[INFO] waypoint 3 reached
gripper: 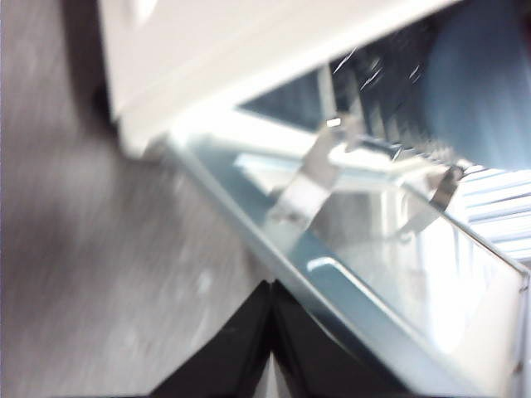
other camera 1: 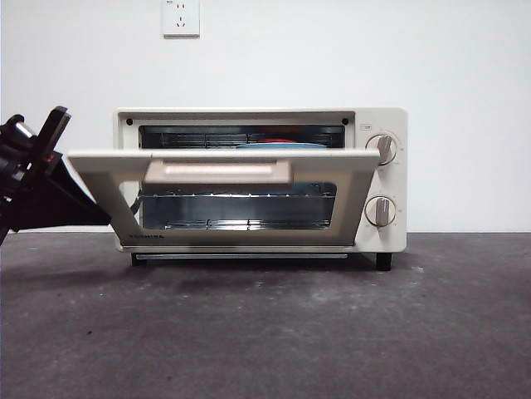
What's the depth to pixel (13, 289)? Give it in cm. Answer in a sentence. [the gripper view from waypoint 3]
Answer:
It's roughly 13.2cm from the lens.
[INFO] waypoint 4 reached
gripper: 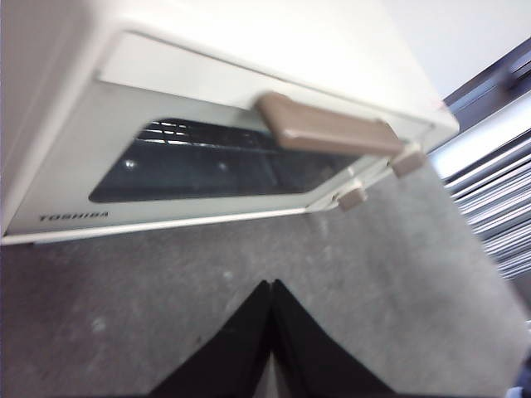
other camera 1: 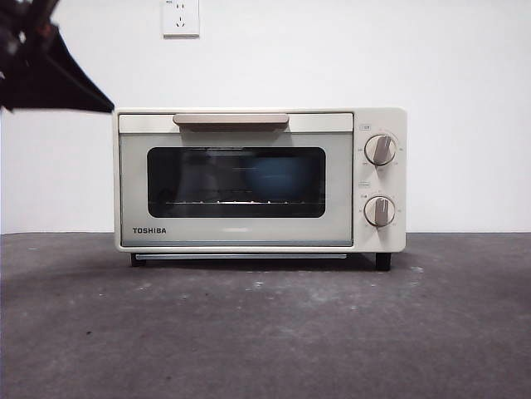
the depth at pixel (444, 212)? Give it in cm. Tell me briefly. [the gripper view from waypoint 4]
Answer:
Depth: 85.8cm.
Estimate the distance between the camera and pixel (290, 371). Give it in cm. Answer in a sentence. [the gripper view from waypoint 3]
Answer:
The camera is 8.0cm from pixel (290, 371).
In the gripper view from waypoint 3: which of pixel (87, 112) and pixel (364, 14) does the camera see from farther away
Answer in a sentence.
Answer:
The more distant is pixel (87, 112).
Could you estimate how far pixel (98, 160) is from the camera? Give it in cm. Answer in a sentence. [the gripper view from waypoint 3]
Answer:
Pixel (98, 160) sits about 16.9cm away.
